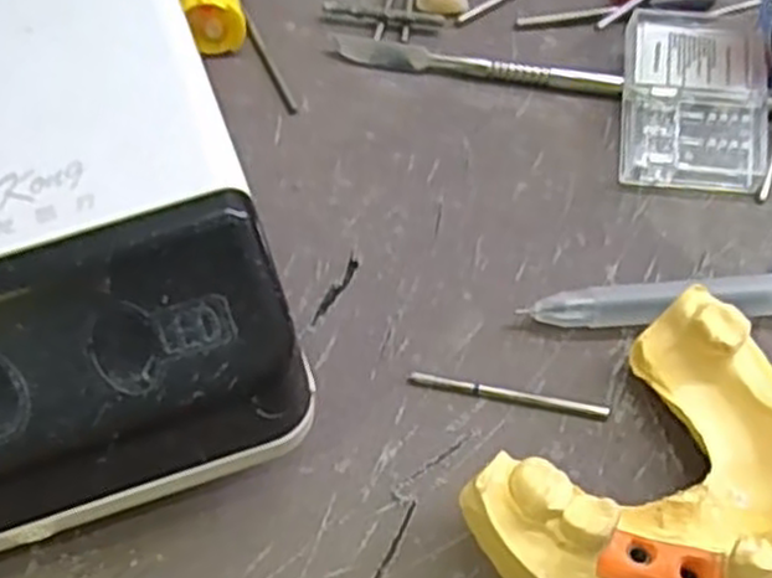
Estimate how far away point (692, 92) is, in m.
0.215
